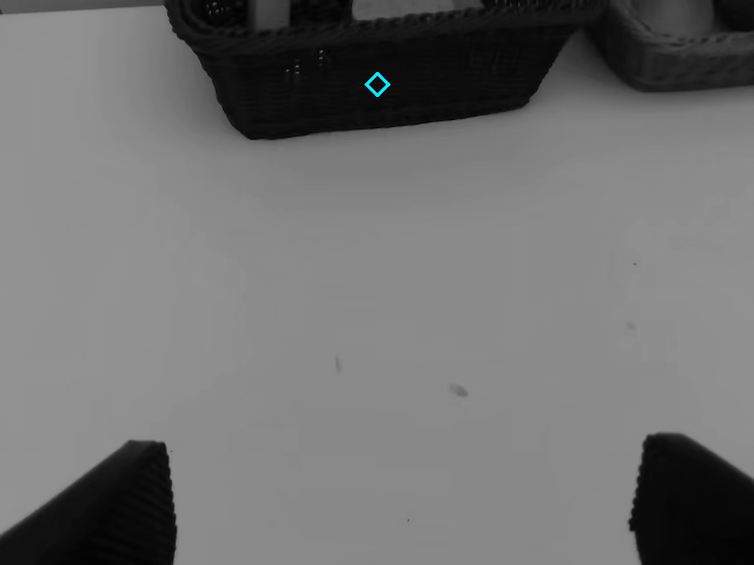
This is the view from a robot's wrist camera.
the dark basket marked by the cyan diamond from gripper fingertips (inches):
16
